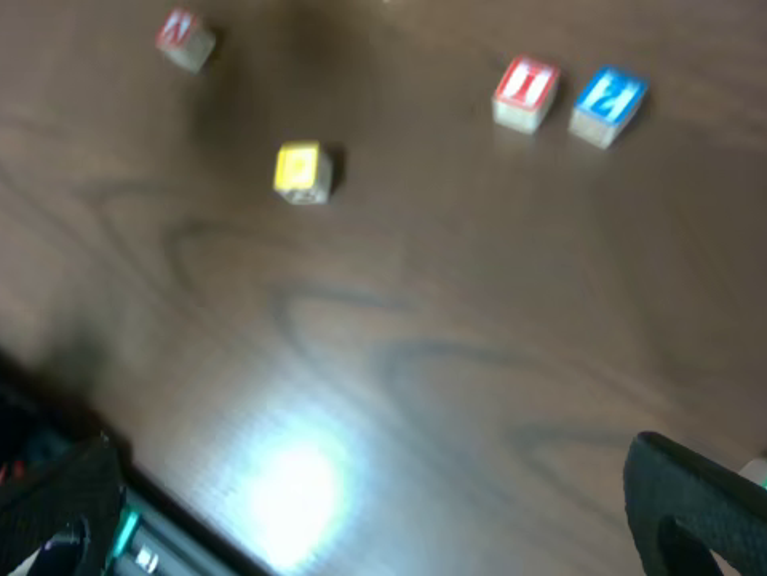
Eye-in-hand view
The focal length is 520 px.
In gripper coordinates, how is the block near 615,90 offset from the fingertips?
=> The move is 15.1 cm right, 4.9 cm up and 26.2 cm forward.
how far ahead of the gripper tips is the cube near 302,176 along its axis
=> 28.8 cm or so.
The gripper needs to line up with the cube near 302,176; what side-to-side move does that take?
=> It's 4.5 cm left.
